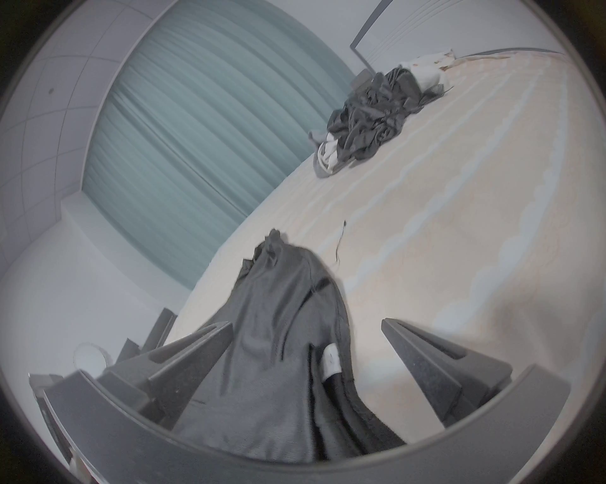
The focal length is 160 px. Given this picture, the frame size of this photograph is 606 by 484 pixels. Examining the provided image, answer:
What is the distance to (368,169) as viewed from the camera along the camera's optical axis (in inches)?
10.25

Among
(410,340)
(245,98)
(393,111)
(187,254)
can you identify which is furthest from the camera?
(187,254)

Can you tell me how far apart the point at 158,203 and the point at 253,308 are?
2.140m

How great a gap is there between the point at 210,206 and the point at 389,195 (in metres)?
1.866

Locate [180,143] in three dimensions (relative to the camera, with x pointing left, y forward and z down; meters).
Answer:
(1.216, 1.231, -0.978)

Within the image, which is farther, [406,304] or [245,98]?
[245,98]

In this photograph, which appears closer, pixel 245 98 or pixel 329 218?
pixel 329 218

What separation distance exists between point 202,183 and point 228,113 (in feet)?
2.441

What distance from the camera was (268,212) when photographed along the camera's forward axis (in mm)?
703

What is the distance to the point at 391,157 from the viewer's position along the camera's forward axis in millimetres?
230

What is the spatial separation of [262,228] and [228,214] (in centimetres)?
134.7

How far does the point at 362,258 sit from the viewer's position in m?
0.151

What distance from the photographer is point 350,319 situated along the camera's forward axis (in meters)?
0.120

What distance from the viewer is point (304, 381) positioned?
0.312ft

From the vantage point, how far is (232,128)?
1.244 metres

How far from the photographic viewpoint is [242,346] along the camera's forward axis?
18.1 cm

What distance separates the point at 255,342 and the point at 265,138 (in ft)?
5.282

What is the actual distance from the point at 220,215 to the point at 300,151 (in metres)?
1.088

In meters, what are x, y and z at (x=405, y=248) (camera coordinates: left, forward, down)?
(-0.084, 0.121, 0.005)

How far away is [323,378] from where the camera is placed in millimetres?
93

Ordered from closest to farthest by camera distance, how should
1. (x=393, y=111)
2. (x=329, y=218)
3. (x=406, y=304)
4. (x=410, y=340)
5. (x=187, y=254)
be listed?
(x=410, y=340) → (x=406, y=304) → (x=329, y=218) → (x=393, y=111) → (x=187, y=254)

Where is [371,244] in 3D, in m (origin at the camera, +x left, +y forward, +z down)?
(-0.067, 0.154, 0.002)

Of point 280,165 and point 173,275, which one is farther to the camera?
point 173,275
